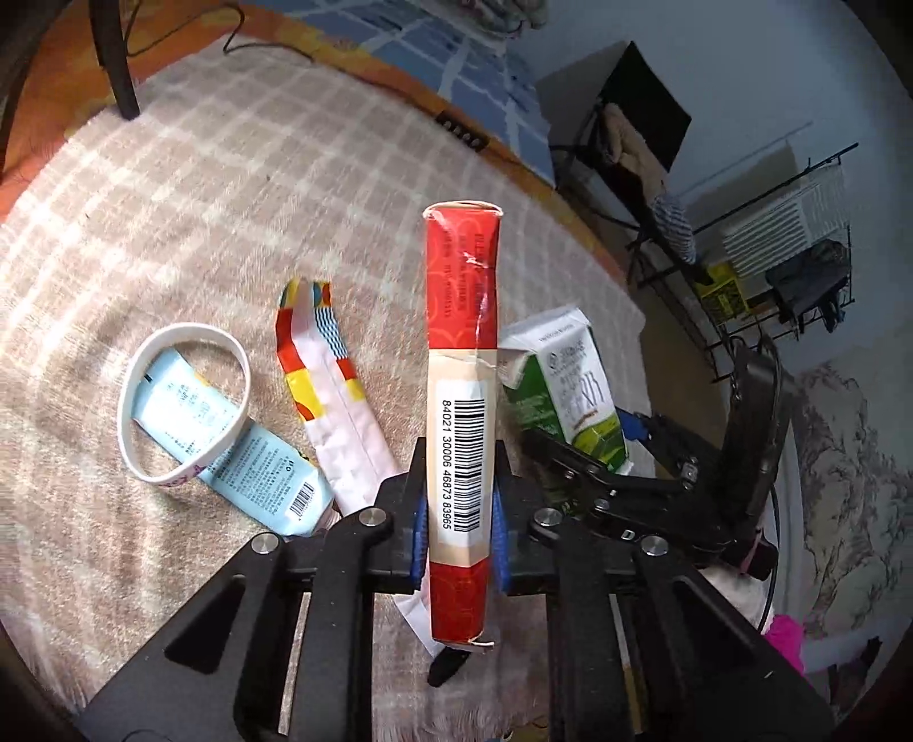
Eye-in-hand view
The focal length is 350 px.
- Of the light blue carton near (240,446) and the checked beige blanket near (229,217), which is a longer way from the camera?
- the checked beige blanket
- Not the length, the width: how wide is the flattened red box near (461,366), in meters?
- about 0.016 meters
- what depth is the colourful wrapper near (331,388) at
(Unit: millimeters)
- about 152 millimeters
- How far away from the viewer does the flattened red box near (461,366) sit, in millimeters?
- about 77 millimeters
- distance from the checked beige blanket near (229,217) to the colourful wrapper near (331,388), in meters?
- about 0.105 meters
